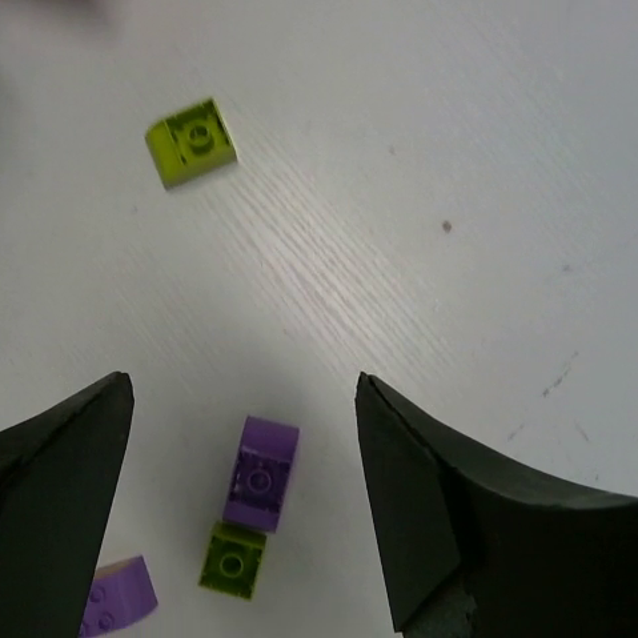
If the picture were mirrored top-to-bottom, would the purple brick near column 269, row 442 then sit nearer the bottom edge than the small lime brick near column 189, row 143?
no
In a Cartesian frame with y pointing up over the image, would subtracting the y of the purple brick near column 269, row 442 from the y of the small lime brick near column 189, row 143 give a negative or positive number?
positive
